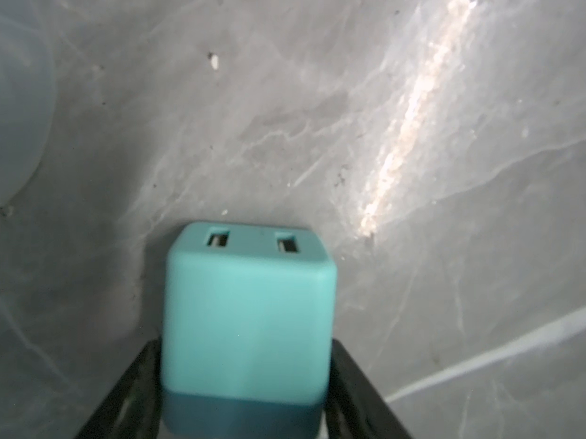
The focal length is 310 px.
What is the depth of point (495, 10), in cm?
7.9
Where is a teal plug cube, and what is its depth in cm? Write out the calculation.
Position in the image: (249, 293)
Endpoints: (163, 328), (330, 339)
Span in pixels = √((330 − 163)² + (339 − 328)²) = 167 px
Real span ≈ 3.8 cm
Distance = focal length × real span ÷ span in pixels = 310 × 3.8 ÷ 167 = 7.1 cm
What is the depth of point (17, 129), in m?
0.091
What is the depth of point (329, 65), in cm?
8.4
